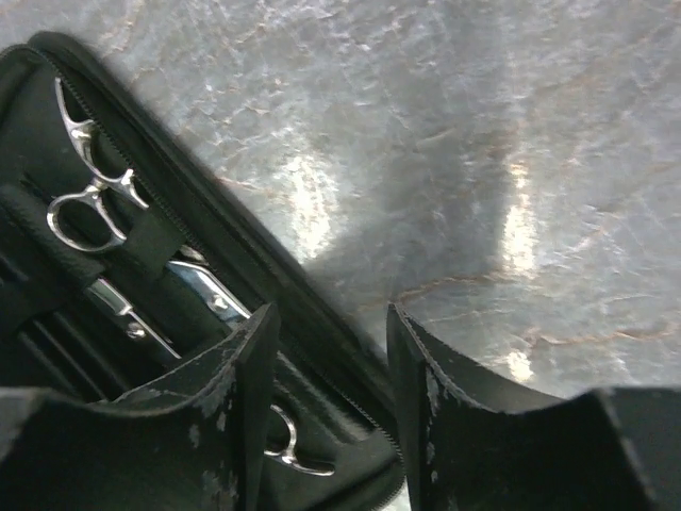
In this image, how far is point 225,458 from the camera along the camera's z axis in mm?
80

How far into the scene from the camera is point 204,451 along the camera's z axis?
0.068m

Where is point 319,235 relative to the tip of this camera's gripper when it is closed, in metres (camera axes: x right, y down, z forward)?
(-0.005, -0.028, 0.003)

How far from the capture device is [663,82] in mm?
113

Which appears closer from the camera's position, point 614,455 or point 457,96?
point 614,455

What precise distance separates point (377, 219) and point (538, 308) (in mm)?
62

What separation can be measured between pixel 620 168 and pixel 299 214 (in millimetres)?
102

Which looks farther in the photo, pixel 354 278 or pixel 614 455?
pixel 354 278

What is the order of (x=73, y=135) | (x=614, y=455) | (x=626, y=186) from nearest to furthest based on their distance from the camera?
(x=614, y=455), (x=626, y=186), (x=73, y=135)

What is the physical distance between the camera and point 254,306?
0.152 metres

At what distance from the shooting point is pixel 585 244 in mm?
129

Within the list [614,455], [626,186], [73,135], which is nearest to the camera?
[614,455]

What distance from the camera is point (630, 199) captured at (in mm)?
123

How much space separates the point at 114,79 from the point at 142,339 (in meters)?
0.101

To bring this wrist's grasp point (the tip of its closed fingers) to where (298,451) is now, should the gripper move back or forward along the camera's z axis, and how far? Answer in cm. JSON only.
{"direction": "forward", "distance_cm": 2.0}

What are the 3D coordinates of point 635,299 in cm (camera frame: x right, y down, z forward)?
(9.4, 1.4, 13.0)

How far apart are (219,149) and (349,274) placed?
0.216 feet

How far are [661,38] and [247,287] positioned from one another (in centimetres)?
14.5

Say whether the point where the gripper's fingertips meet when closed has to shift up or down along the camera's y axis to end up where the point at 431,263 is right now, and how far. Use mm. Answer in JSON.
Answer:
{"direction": "up", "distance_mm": 18}

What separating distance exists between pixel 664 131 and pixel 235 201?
0.451 ft

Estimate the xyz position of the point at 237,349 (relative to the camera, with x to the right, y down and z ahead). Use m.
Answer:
(-0.025, 0.023, 0.101)

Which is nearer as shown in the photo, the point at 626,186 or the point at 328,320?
the point at 626,186

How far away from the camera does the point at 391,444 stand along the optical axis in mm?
156

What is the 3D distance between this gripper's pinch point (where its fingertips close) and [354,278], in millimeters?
15

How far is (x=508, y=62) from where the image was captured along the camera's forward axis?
0.397ft

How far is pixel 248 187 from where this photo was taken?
0.153 meters

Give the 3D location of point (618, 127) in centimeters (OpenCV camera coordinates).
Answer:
(8.1, -3.7, 11.9)
